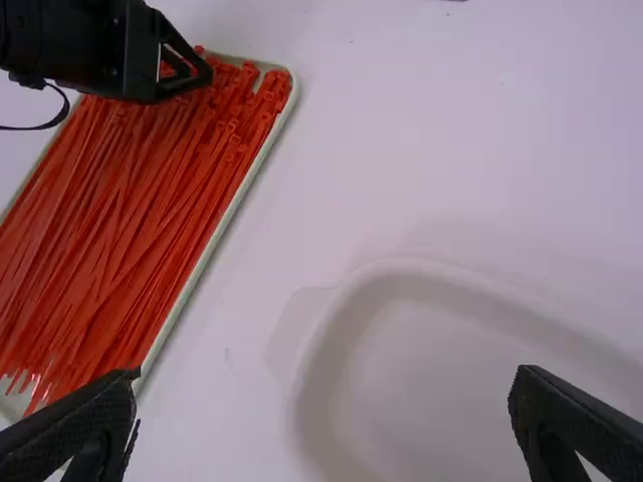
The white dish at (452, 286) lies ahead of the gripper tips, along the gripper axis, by 12.8 centimeters.
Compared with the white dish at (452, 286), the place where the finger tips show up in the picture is lower.
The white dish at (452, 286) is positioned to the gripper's right.
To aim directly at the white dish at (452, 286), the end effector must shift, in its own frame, down.
